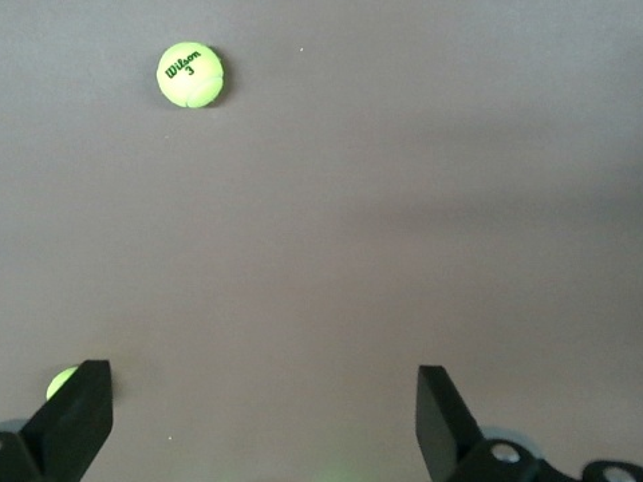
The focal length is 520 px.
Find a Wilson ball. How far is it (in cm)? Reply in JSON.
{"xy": [190, 75], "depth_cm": 52.3}
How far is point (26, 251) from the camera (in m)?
0.631
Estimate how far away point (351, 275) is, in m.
0.636
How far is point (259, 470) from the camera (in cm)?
70.0
